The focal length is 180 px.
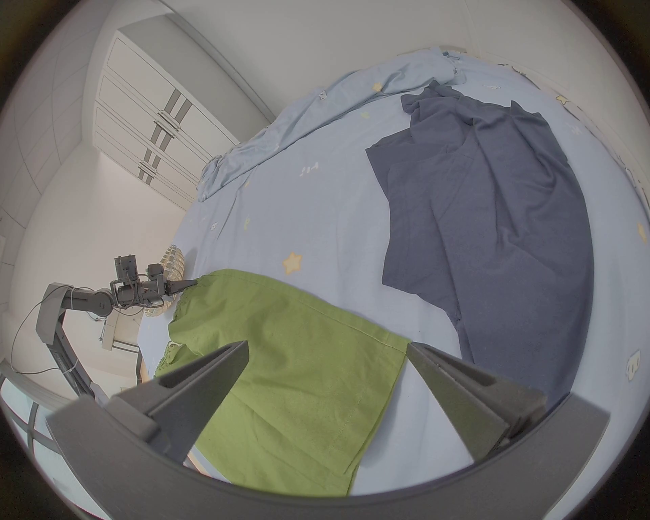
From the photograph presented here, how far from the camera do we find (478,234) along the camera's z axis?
0.139 m

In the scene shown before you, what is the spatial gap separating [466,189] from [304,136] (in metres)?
0.520

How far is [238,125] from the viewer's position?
1.037 m

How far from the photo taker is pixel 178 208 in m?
1.906

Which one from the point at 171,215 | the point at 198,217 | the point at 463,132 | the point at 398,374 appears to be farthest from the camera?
the point at 171,215

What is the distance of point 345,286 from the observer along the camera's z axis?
20.3cm

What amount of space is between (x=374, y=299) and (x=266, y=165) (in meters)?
0.576

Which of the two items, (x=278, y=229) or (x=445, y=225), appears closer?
(x=445, y=225)

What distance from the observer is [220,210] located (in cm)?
58.9

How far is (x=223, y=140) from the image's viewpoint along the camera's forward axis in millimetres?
1041

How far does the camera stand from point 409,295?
16.1 cm

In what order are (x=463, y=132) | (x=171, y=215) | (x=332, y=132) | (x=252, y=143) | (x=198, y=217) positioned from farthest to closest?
(x=171, y=215) → (x=198, y=217) → (x=252, y=143) → (x=332, y=132) → (x=463, y=132)

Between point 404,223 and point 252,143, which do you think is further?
point 252,143

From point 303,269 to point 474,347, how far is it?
214mm

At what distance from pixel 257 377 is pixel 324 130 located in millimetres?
600

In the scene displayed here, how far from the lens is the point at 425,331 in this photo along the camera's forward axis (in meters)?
0.140

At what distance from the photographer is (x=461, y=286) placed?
0.422ft

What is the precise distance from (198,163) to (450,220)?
72.67 inches

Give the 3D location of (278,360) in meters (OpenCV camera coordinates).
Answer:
(-0.054, 0.116, 0.185)

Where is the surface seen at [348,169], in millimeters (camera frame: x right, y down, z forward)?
(44, -167, 302)

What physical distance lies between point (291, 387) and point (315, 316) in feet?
0.278

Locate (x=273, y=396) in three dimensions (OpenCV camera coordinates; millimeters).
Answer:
(-60, 159, 170)

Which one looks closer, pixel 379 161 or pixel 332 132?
pixel 379 161
